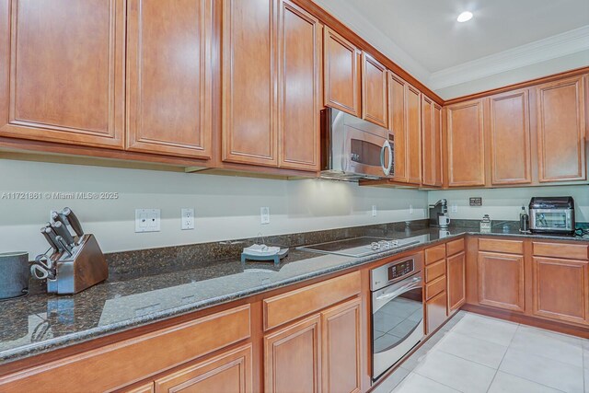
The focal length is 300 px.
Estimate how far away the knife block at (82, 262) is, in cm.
109.0
